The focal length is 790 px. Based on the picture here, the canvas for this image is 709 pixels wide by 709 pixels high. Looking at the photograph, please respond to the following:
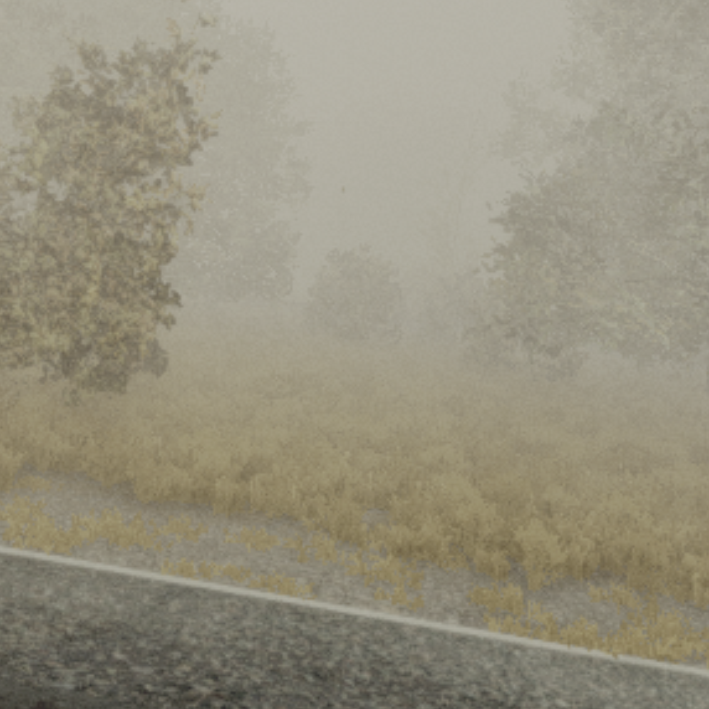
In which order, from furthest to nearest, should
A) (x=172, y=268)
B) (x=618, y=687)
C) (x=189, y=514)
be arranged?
(x=172, y=268) → (x=189, y=514) → (x=618, y=687)

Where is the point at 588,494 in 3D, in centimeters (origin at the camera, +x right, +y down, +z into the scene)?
(314, 180, 1186)

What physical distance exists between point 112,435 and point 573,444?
26.2ft

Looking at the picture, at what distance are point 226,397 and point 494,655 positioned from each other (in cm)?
906

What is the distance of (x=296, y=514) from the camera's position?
912 centimetres

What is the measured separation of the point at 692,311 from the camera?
21.3 m

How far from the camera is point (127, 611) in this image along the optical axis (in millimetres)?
5828

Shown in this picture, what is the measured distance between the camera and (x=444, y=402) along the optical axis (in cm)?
1860

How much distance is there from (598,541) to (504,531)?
3.95ft

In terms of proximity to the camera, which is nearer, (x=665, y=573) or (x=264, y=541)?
(x=264, y=541)

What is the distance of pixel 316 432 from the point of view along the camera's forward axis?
1335cm

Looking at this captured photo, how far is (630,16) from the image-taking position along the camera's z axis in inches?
610

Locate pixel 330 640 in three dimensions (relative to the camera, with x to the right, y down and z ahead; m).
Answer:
(-0.21, 1.95, 6.01)

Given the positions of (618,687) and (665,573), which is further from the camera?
(665,573)

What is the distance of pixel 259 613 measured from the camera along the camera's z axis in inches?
246

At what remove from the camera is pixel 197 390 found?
49.1 feet

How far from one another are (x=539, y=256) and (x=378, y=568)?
510 inches

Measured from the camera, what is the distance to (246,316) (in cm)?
3347

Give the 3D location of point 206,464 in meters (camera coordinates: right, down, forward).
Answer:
(-1.77, 1.22, 9.45)

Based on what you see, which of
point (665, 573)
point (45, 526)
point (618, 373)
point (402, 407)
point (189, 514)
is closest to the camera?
point (45, 526)

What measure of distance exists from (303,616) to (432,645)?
0.95 m
